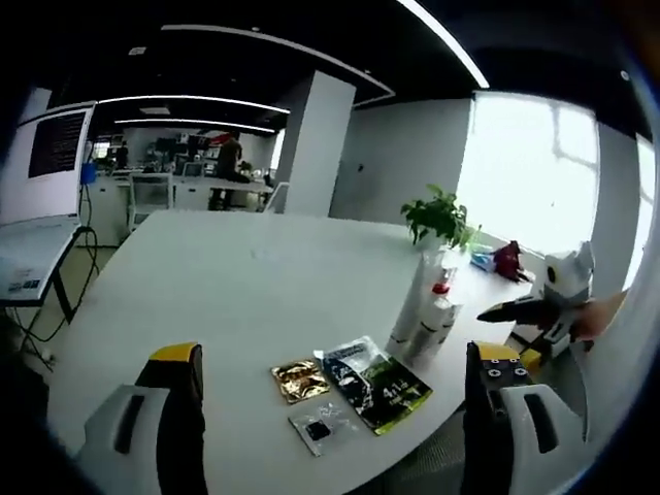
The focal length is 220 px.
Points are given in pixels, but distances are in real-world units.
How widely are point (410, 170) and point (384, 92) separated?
1515mm

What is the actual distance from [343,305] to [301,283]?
122 mm

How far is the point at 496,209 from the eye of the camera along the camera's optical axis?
1921 mm

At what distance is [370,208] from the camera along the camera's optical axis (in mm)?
3453

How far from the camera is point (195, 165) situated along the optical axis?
3269 millimetres

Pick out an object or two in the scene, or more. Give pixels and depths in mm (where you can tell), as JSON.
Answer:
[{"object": "leafy potted plant", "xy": [438, 216], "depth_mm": 989}, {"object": "glossy dark green-and-black pouch", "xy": [374, 385], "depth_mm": 259}, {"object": "crinkled gold foil sachet", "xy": [300, 380], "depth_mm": 251}, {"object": "small clear packet", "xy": [321, 426]}]

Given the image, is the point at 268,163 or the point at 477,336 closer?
the point at 477,336

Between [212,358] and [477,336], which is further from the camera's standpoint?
[477,336]

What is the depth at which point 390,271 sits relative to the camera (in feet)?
2.349

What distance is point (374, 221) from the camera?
3.389 metres

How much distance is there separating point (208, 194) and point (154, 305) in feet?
7.020

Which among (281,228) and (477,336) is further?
(281,228)

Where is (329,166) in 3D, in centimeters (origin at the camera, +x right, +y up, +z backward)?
(-6.9, 118.9, -306.2)

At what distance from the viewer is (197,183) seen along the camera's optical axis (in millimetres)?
2113

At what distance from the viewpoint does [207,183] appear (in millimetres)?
2257

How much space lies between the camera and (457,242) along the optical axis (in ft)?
3.298

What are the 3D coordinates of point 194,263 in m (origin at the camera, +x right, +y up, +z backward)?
(-0.361, -0.042, -0.479)

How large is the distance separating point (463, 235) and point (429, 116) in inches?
96.14
